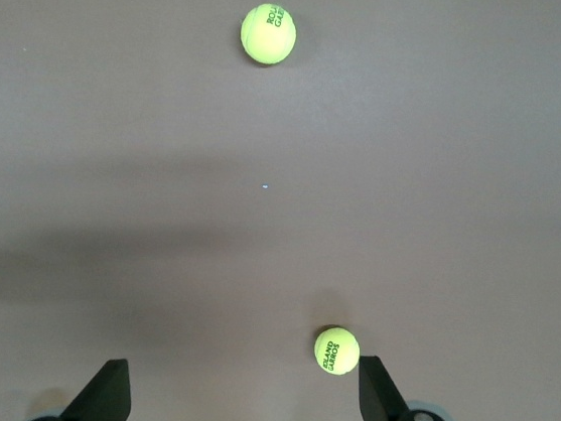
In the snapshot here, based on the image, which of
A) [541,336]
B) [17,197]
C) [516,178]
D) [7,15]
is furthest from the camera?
[541,336]

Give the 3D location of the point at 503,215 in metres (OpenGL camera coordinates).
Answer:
(0.340, -0.007, -0.601)

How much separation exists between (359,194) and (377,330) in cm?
22.9

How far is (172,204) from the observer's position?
56.3 centimetres

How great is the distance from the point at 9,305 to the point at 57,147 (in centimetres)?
26.2

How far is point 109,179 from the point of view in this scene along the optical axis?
54.9cm

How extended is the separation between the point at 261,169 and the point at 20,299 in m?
0.420

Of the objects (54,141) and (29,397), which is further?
(29,397)

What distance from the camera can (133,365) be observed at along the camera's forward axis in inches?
24.31

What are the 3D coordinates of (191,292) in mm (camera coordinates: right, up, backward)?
(-137, -127, -596)

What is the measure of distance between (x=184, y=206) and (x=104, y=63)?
0.219m

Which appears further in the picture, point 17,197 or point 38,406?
point 38,406

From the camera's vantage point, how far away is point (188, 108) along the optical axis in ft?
1.755

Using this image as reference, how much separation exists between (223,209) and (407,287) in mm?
314

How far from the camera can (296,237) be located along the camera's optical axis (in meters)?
0.587

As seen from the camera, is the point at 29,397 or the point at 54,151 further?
the point at 29,397

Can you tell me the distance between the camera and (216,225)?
0.574 metres

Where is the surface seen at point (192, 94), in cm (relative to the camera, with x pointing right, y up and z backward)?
(-11.9, 15.8, -53.1)

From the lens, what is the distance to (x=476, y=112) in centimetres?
56.3

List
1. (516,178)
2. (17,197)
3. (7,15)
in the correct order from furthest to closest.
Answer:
(516,178)
(17,197)
(7,15)

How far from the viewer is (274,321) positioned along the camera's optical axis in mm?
617

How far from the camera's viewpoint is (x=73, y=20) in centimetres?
50.0

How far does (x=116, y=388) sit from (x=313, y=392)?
1.913 ft
